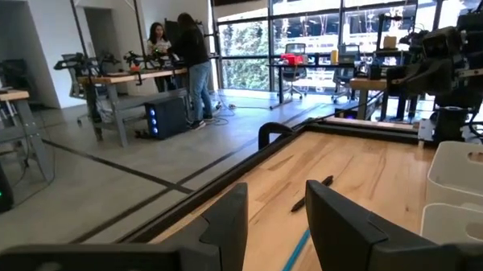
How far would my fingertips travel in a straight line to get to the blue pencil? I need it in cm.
around 24.5 centimeters
